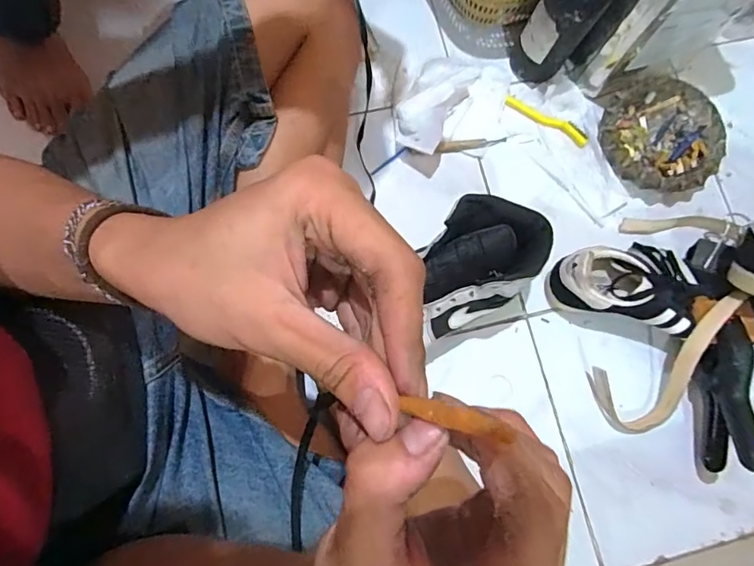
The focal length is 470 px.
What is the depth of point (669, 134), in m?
0.574
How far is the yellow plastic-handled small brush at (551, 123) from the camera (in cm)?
60.9
